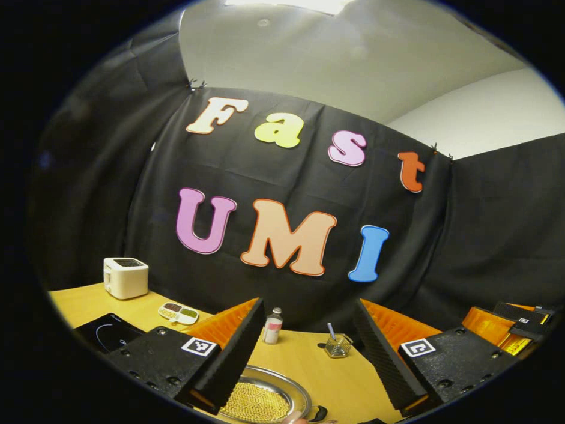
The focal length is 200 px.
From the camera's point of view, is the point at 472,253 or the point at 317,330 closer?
the point at 472,253

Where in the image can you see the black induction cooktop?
[107,331]

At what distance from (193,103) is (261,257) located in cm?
103.0

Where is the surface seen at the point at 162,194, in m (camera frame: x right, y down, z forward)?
(-0.579, -0.092, 0.787)

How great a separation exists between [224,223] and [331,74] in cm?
191.9

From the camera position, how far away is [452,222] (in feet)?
2.387

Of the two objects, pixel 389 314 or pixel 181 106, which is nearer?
pixel 389 314

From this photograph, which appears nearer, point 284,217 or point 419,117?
point 284,217

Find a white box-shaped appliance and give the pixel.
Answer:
(125, 277)

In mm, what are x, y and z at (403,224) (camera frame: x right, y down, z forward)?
(604, 74, 829)

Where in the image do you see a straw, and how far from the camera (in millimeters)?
(331, 329), 631 millimeters

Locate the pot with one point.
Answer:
(263, 401)

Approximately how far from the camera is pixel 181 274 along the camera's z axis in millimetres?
766

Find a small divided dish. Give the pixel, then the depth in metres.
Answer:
[179, 311], 0.632 metres

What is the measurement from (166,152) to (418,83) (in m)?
2.257

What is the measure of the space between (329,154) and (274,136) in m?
0.281

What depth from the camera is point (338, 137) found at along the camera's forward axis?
2.859ft

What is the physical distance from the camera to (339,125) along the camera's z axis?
890mm

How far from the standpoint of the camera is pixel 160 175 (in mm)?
791

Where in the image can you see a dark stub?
(319, 414)

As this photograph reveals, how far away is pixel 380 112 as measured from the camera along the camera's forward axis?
1.784 meters

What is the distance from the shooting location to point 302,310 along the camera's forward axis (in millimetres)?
786

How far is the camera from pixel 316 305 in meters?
0.791
